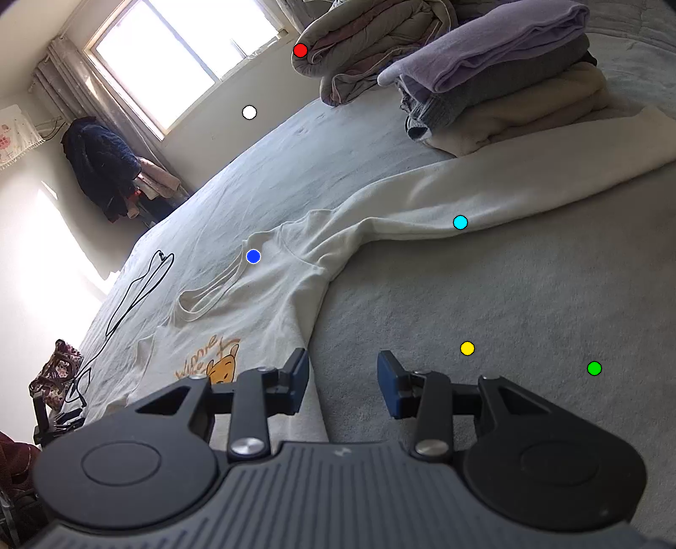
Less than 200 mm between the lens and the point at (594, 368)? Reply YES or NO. YES.
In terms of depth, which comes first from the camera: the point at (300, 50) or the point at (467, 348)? The point at (467, 348).
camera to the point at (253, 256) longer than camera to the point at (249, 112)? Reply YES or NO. NO.
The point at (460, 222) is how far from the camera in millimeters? ~204 mm.
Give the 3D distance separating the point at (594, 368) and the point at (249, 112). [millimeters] ~2531 mm.
